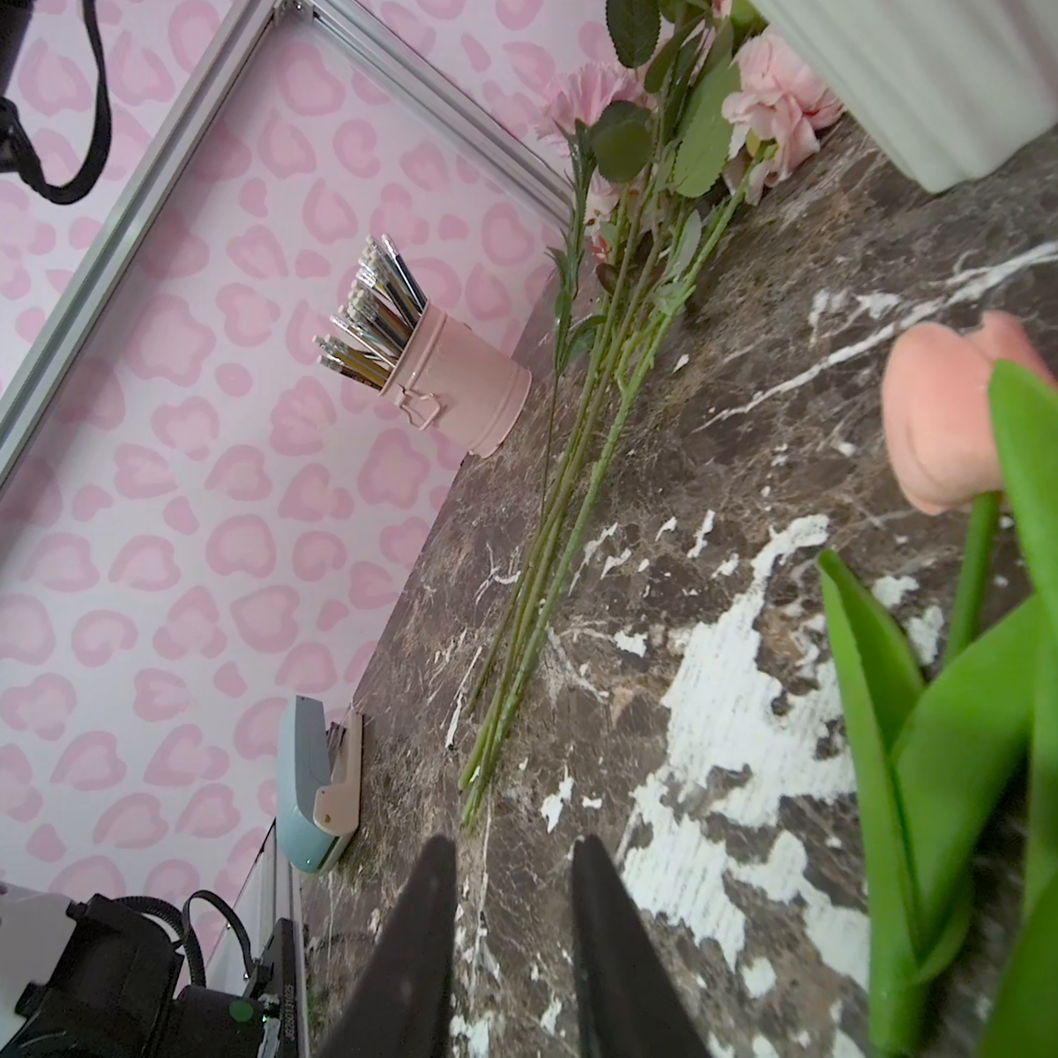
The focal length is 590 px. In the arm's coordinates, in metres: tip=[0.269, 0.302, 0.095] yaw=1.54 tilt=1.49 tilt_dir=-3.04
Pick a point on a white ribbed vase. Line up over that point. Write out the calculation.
White ribbed vase: at (957, 78)
Going straight down, the gripper lands at: (870, 1000)
Gap right in the picture: about 0.153 m
Gap up in the picture: about 0.168 m
Picture right, in the arm's axes = (cos(yaw), sin(yaw)) = (cos(1.54), sin(1.54)) = (0.031, 1.000)
Picture up, in the arm's axes = (-sin(yaw), cos(yaw)) = (-1.000, 0.031)
Move = gap right * picture right + gap up * picture up = 0.153 * (0.031, 1.000) + 0.168 * (-1.000, 0.031) = (-0.163, 0.158) m
Target = tip + move = (0.269, 0.302) + (-0.163, 0.158) = (0.106, 0.460) m
Distance to move = sqrt((-0.163)^2 + 0.158^2) = 0.227 m
Lined up before moving (within 0.02 m)? 0.227 >= 0.02, so no
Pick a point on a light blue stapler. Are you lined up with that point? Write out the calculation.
Light blue stapler: at (316, 755)
Going straight down, the gripper lands at: (870, 1000)
Gap right in the picture: about -0.352 m
Gap up in the picture: about 0.241 m
Picture right, in the arm's axes = (cos(yaw), sin(yaw)) = (cos(1.54), sin(1.54)) = (0.031, 1.000)
Picture up, in the arm's axes = (-sin(yaw), cos(yaw)) = (-1.000, 0.031)
Move = gap right * picture right + gap up * picture up = -0.352 * (0.031, 1.000) + 0.241 * (-1.000, 0.031) = (-0.252, -0.345) m
Target = tip + move = (0.269, 0.302) + (-0.252, -0.345) = (0.017, -0.043) m
Distance to move = sqrt((-0.252)^2 + (-0.345)^2) = 0.427 m
Lined up (within 0.02 m)? 0.427 >= 0.02, so no
